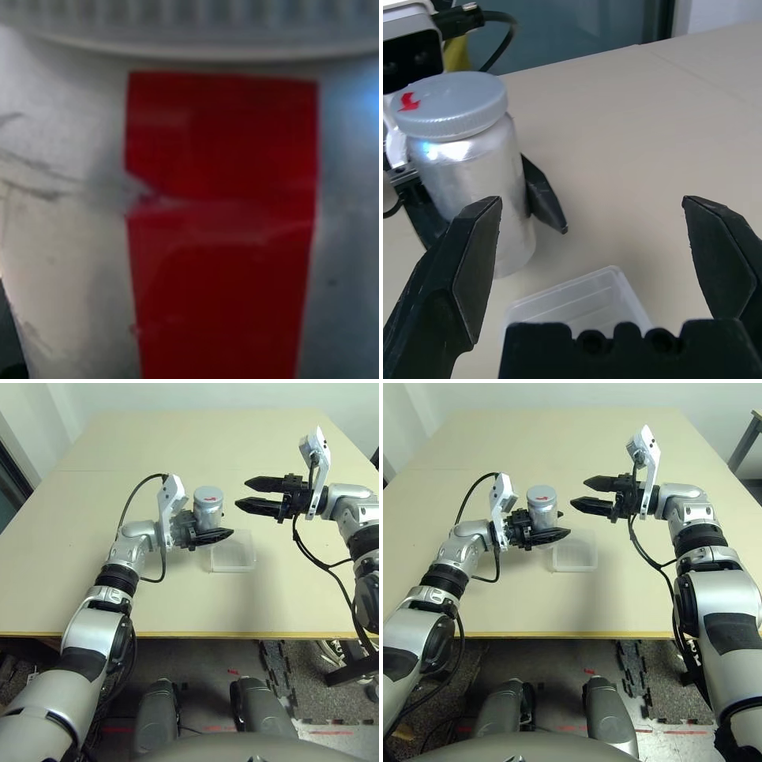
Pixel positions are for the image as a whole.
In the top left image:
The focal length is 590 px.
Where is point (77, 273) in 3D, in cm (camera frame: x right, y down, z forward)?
(-1.2, 0.9, 6.2)

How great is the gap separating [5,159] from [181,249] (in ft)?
0.067

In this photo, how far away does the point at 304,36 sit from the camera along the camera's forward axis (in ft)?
0.166

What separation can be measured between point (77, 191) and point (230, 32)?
0.068 ft

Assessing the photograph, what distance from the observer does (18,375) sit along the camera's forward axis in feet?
0.267

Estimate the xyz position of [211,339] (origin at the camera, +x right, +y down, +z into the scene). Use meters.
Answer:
(0.002, 0.016, 0.062)

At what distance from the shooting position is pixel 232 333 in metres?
0.062

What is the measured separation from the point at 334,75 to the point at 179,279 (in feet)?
0.079

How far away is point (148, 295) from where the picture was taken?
0.060 m

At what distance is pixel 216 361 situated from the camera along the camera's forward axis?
0.063 m

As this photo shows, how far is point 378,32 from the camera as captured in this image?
0.169ft

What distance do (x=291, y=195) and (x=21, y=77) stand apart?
29 mm

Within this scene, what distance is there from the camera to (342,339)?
63 mm

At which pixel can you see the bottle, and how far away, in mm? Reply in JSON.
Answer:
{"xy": [51, 224], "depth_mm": 60}

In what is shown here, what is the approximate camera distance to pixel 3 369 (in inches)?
3.15
